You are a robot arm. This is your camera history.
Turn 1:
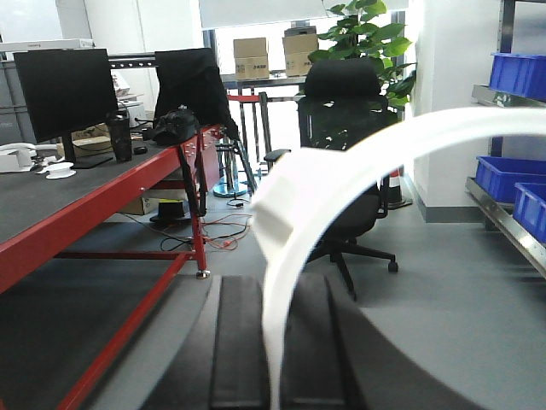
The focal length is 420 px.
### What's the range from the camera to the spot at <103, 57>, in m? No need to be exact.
1.8 m

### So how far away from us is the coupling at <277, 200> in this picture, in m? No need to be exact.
0.1 m

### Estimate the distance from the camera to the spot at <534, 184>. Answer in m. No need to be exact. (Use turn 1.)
1.9 m

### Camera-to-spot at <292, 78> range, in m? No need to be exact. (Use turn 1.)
3.1 m

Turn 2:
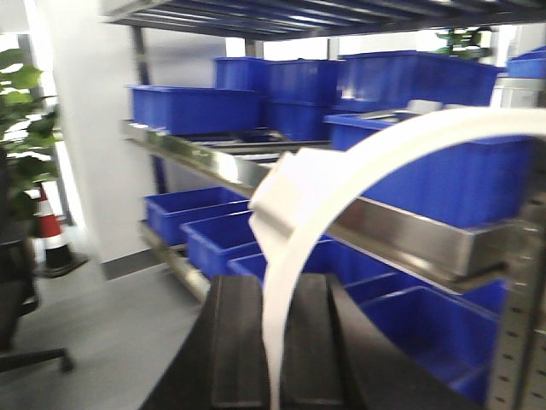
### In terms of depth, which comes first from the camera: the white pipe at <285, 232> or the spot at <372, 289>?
the white pipe at <285, 232>

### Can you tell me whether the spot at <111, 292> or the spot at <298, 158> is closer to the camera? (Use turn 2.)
the spot at <298, 158>

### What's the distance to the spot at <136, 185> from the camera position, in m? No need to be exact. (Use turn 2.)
2.4 m

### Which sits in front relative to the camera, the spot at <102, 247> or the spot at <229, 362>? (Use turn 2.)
the spot at <229, 362>

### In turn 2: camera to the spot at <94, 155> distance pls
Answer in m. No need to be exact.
2.2 m

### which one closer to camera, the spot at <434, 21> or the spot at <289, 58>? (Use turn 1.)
the spot at <434, 21>

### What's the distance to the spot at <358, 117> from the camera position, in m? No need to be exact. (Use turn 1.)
2.2 m

